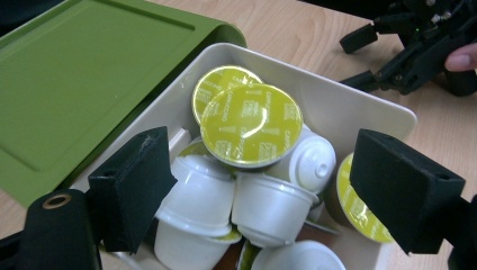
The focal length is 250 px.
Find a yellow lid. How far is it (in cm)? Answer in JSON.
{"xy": [252, 118], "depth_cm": 12.7}
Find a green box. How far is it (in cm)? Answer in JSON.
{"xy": [95, 57], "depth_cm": 14.7}
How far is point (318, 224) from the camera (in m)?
0.158
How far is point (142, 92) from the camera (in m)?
0.125
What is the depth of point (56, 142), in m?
0.111
